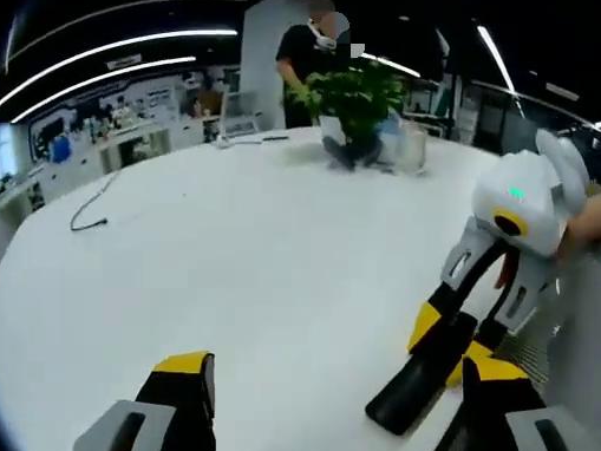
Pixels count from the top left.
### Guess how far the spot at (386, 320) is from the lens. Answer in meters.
Around 0.234 meters.

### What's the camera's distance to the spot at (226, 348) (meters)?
Around 0.211 meters.

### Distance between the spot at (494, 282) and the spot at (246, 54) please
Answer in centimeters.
Around 378.9 centimeters.

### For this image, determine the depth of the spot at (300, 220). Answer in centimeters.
Around 41.8 centimeters.

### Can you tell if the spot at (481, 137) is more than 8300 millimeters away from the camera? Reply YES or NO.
NO.

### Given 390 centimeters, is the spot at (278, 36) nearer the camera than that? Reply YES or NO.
YES.

